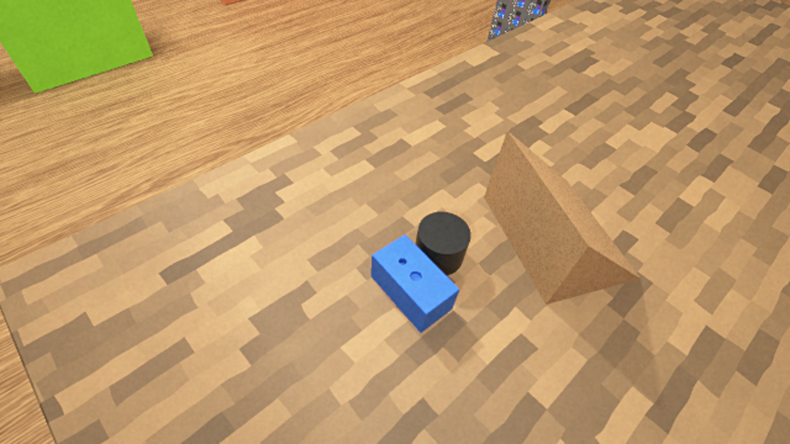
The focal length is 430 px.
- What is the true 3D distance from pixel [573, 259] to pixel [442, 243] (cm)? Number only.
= 11
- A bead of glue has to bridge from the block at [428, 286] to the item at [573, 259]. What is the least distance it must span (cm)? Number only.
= 9
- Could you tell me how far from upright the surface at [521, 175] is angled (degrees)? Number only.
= 0
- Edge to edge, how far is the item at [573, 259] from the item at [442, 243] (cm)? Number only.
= 5
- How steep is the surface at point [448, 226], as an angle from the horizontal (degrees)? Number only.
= 0
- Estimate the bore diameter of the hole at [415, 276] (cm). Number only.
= 1
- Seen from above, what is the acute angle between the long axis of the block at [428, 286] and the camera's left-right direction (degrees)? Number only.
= 51
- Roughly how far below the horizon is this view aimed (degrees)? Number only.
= 51
